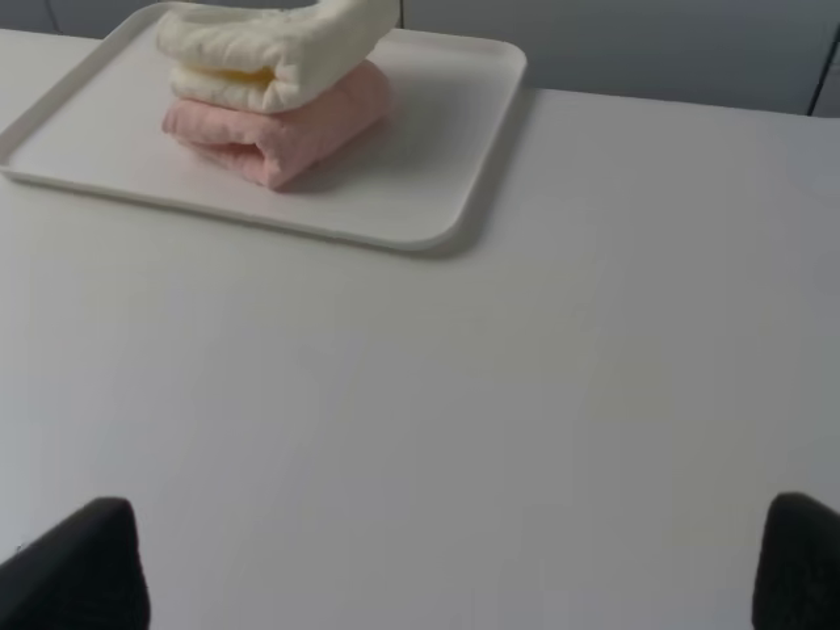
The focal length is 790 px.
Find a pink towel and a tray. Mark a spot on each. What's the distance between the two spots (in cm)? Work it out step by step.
Pink towel: pixel (269, 150), depth: about 54.8 cm
Tray: pixel (395, 190), depth: about 57.2 cm
Gap in the image plane: about 9.0 cm
Depth gap = 57.2 - 54.8 = 2.4 cm
Straight-line distance = sqrt(gap in the image plane^2 + depth gap^2) = sqrt(9.0^2 + 2.4^2) = 9.3 cm
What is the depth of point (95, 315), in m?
0.498
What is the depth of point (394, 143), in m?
0.610
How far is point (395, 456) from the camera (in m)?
0.417
